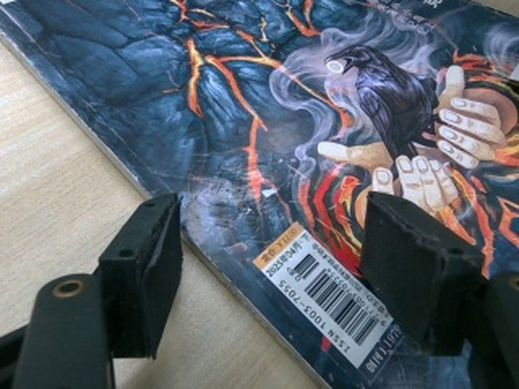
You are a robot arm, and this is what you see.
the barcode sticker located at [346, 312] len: 3.6cm
